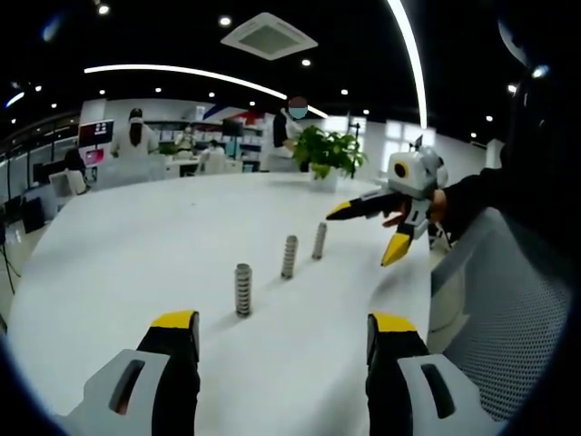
farther-by the spot at pixel (254,146) vs the spot at pixel (303,257) - 482 cm.
range to the spot at pixel (291,248) - 23 cm.
the spot at pixel (316,113)/the spot at pixel (182,193) closer to camera - The spot at pixel (182,193).
farther item, the spot at pixel (232,186) vs the spot at pixel (359,232) - The spot at pixel (232,186).
